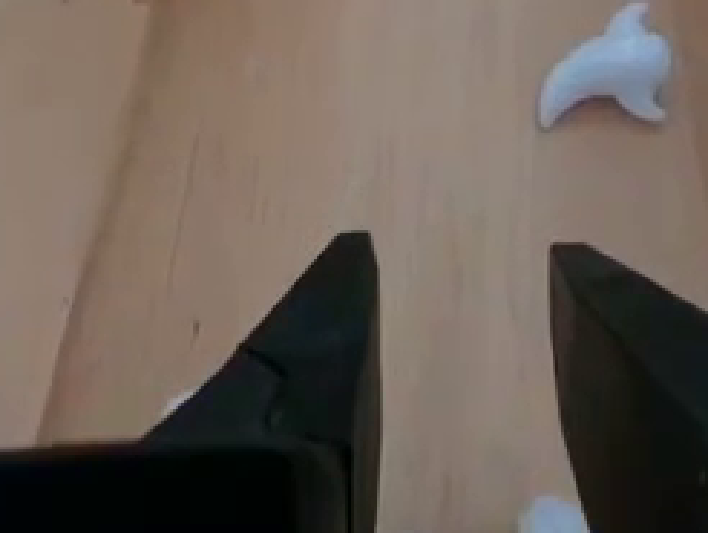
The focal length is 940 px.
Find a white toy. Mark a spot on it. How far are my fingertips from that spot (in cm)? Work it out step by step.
Where the fingertips would meet: pixel (512, 293), depth ≈ 11.0 cm
White toy: pixel (614, 64), depth ≈ 20.3 cm
Forward = object depth − fingertip depth = 20.3 − 11.0 = 9.3 cm
Right of the fingertips ≈ 3.1 cm
Down from the fingertips ≈ -3.3 cm
Total distance = √(forward² + right² + down²) = √(9.3² + 3.1² + (-3.3)²) = 10.3 cm
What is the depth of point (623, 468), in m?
0.083
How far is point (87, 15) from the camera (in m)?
0.218
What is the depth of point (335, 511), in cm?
5.8
